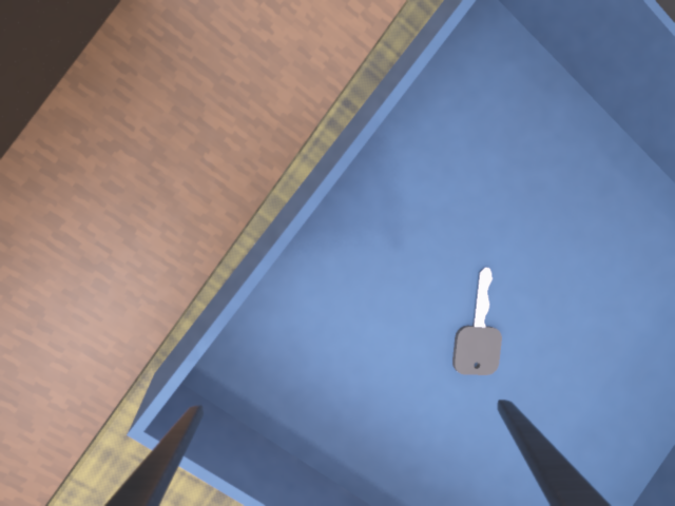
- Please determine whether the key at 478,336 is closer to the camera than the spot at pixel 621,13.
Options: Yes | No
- No
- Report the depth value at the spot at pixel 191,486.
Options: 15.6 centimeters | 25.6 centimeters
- 25.6 centimeters
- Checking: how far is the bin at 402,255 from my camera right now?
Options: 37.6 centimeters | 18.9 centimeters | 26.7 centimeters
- 26.7 centimeters
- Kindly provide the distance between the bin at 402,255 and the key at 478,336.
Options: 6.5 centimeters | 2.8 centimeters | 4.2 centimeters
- 6.5 centimeters
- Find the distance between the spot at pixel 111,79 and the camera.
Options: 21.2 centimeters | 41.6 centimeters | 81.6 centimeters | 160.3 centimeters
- 81.6 centimeters
